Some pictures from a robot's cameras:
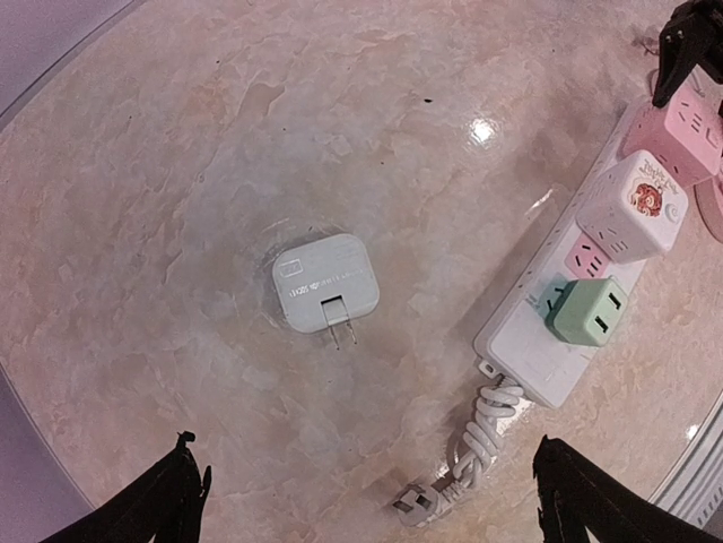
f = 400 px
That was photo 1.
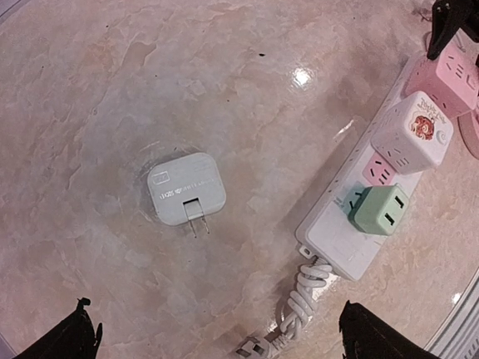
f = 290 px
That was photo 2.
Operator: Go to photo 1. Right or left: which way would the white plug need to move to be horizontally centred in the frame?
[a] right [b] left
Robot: b
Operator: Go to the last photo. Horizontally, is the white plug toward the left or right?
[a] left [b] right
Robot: b
